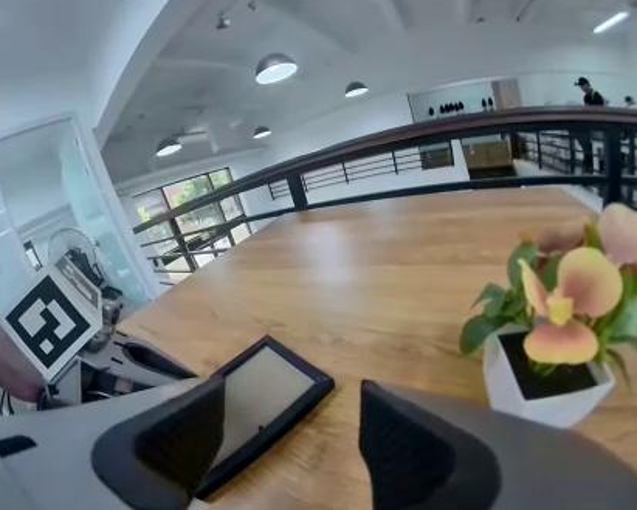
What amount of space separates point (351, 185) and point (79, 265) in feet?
19.781

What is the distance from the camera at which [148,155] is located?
12.238ft

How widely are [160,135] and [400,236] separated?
17.446 ft

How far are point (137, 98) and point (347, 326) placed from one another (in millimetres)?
4789

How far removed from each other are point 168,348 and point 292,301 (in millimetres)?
217

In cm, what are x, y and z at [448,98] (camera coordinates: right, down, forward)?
(322.2, -377.0, 484.1)

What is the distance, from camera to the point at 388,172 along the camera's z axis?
18.496ft

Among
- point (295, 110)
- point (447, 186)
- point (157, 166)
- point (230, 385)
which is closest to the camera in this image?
point (230, 385)

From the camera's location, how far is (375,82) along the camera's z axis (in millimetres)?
4727

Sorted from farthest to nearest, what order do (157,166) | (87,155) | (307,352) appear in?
(157,166) → (87,155) → (307,352)

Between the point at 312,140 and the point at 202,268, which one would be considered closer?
the point at 202,268

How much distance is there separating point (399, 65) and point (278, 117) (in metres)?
3.079

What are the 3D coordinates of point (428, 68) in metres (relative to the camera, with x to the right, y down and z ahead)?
(2.494, -4.039, 4.227)

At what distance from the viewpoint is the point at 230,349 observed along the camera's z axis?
0.282m

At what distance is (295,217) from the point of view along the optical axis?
884 mm

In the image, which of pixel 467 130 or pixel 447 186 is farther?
pixel 447 186

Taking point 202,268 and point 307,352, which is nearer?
point 307,352

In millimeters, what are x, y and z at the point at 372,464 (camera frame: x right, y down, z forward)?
(23, 79, 71)

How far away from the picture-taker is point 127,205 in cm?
373.3

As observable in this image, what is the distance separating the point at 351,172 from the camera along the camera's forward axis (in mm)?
6084

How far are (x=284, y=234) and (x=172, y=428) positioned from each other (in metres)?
0.677

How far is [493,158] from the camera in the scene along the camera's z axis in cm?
439.7

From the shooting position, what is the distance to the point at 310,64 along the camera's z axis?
13.365 feet
